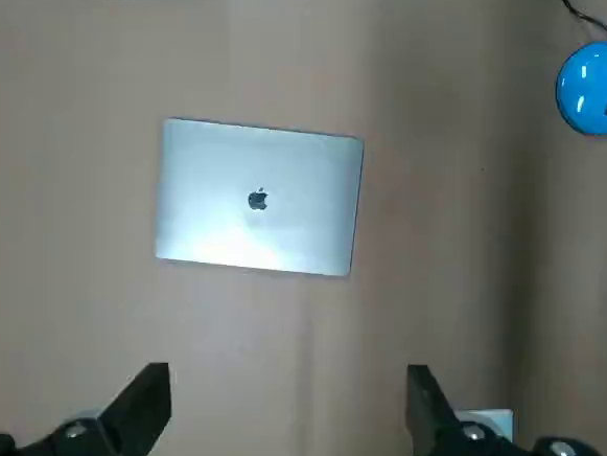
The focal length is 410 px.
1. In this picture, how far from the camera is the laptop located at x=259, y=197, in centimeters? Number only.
62.8
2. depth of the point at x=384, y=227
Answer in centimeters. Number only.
63.3
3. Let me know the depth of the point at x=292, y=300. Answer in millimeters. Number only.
638
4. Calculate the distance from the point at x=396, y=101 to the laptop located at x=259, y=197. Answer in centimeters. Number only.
25.6
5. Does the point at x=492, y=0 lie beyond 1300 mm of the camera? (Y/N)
N.
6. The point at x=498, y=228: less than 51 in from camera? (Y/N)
Y.
